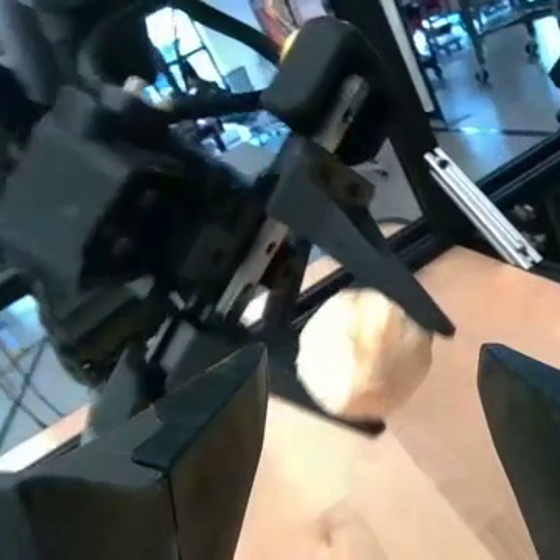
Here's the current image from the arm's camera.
**Compared to 7 centimeters, is the bulb at <363, 357> wider? Write 1 for yes and 0 for no.**
0

